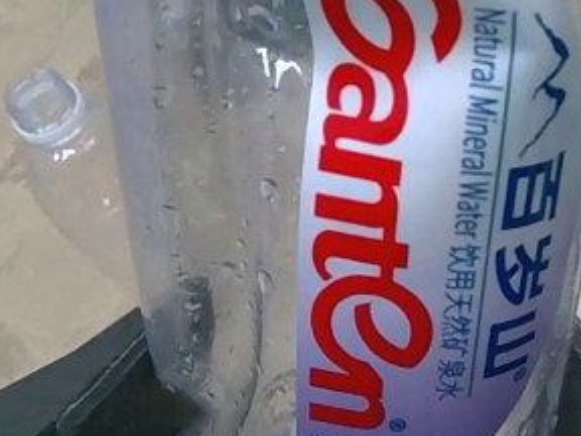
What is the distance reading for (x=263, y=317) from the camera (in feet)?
0.282

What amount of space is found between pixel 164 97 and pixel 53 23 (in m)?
0.667

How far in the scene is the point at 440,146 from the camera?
70 millimetres

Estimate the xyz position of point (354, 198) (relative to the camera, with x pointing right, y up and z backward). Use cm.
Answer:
(0.6, 0.2, -7.4)

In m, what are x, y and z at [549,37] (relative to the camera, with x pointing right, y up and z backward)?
(0.021, 0.014, -0.066)

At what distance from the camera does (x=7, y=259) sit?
0.608 meters

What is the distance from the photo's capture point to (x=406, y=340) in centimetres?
8.1

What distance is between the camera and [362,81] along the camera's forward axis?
68mm

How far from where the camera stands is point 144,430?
0.111 meters

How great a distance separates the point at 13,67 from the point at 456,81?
0.674 metres

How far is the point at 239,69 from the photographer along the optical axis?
72 mm

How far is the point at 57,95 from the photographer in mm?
392

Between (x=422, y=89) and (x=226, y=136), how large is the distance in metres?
0.018

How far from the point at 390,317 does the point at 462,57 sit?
0.026 meters

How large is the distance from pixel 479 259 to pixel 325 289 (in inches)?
0.56

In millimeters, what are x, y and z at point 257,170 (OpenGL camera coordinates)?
(-3, 4, -76)

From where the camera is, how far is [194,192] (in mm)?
84
